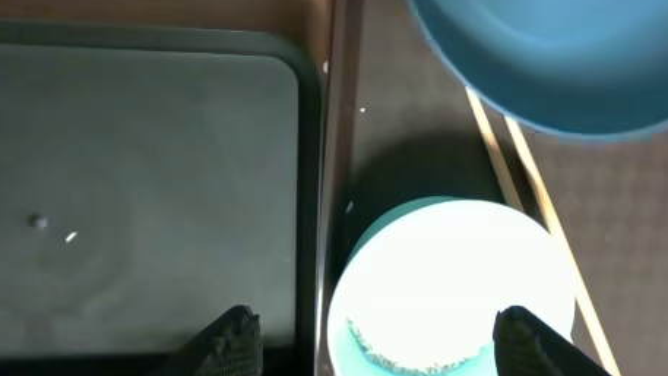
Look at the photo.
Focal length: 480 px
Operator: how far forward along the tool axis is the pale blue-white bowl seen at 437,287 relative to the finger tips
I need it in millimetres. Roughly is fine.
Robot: 137mm
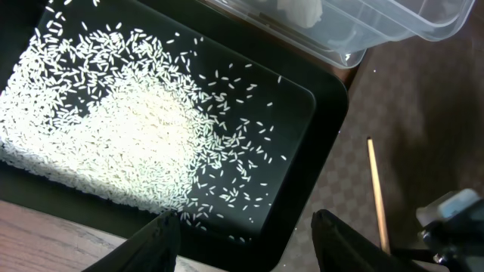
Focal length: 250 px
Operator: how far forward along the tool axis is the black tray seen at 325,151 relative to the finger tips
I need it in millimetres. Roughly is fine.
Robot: 115mm
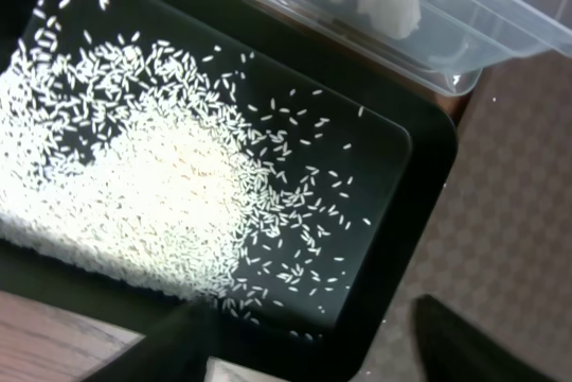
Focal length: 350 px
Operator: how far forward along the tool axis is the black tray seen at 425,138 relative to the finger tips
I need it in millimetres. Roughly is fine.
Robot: 154mm
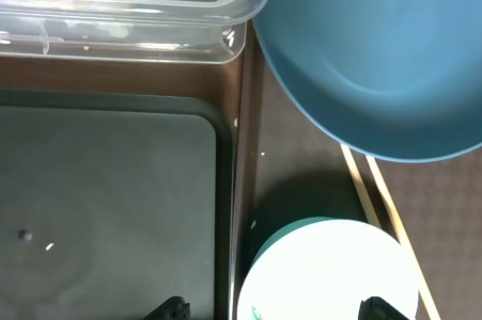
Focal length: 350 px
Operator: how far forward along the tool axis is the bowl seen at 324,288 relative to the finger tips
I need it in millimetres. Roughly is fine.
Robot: 137mm
